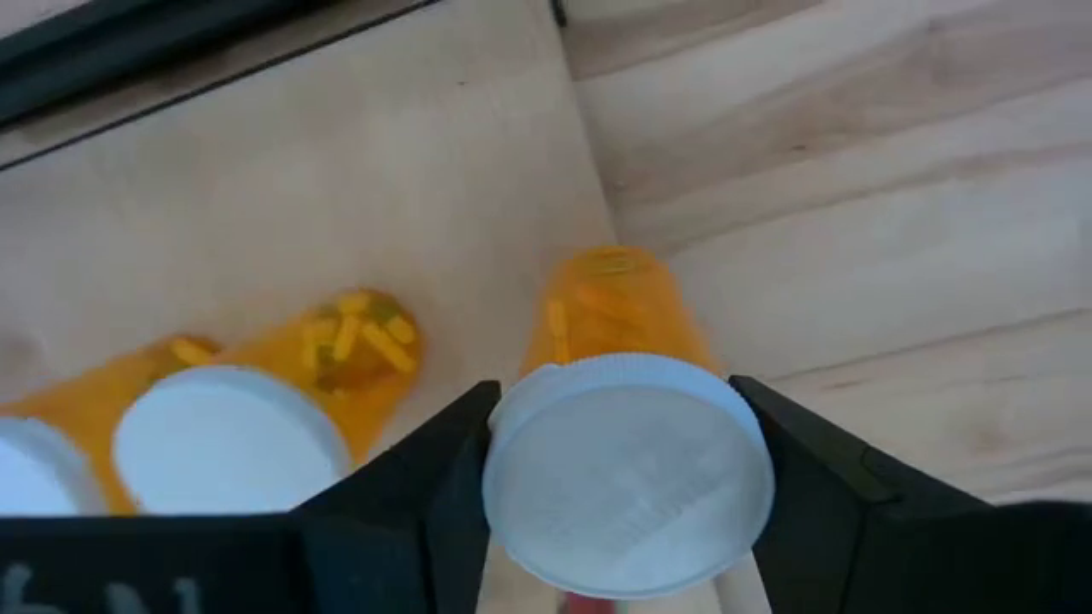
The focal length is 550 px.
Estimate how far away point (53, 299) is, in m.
0.18
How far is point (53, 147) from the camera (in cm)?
16.6
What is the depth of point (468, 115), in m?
0.15
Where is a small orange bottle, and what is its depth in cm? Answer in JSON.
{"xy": [58, 476], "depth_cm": 11.7}
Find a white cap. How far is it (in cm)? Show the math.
Pixel: (627, 483)
Edges: (483, 477), (773, 477)
Span in the image = 773 - 483 = 290 px
Actual span ≈ 4.2 cm
Distance from the camera = focal length · actual span / span in the image = 550 · 4.2 / 290 = 8.0 cm
